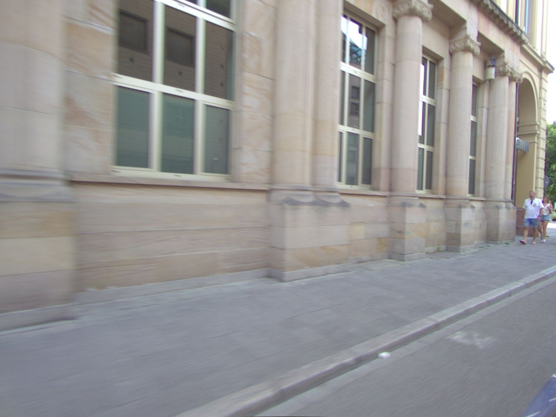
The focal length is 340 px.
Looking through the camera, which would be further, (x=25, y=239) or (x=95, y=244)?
(x=95, y=244)

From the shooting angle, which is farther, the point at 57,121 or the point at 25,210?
the point at 57,121

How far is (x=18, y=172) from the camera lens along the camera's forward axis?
137 inches

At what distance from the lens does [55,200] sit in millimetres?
3658

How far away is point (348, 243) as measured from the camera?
7164 mm

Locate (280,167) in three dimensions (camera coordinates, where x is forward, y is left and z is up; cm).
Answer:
(588, -5, 68)

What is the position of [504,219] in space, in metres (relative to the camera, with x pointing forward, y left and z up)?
(11.40, -7.62, -0.36)

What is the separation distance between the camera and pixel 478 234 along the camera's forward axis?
36.3 ft

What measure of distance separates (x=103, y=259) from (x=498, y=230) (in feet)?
38.8

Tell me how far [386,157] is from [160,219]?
221 inches

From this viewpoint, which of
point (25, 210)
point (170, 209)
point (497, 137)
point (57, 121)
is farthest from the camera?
point (497, 137)

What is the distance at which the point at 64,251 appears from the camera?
146 inches

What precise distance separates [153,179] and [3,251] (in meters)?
1.80

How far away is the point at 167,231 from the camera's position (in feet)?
15.7

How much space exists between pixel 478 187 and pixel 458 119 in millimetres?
3160

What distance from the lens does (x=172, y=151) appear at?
5265 millimetres

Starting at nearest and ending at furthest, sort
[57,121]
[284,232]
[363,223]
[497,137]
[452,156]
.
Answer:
[57,121] < [284,232] < [363,223] < [452,156] < [497,137]

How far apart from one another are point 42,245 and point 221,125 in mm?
3113

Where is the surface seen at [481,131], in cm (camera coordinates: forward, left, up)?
(1160, -697, 254)

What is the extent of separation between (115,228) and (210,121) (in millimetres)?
2203

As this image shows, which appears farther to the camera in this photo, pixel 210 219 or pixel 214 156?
pixel 214 156

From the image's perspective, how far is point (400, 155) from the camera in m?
8.03

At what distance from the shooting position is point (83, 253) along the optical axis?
4.20m
